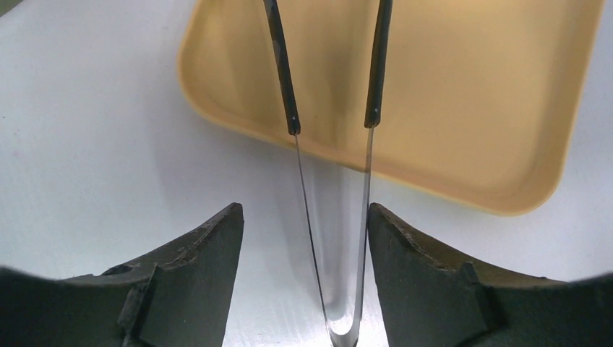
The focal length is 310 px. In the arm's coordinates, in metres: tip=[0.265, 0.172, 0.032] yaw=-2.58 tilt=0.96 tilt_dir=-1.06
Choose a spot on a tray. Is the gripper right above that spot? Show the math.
Tray: at (488, 58)
Where the gripper would land: (302, 206)
Offset right in the picture ≈ 0.114 m
Offset up in the picture ≈ 0.090 m
Picture right, in the arm's axes = (cos(yaw), sin(yaw)) = (cos(-2.58), sin(-2.58)) = (-0.846, -0.533)
Picture up, in the arm's axes = (-sin(yaw), cos(yaw)) = (0.533, -0.846)
Move = offset right * picture right + offset up * picture up = 0.114 * (-0.846, -0.533) + 0.090 * (0.533, -0.846) = (-0.048, -0.137) m
New position = tip + move = (0.265, 0.172) + (-0.048, -0.137) = (0.217, 0.035) m
Length of the move = sqrt((-0.048)^2 + (-0.137)^2) = 0.145 m
Lined up (within 0.02 m)? 0.145 >= 0.02, so no
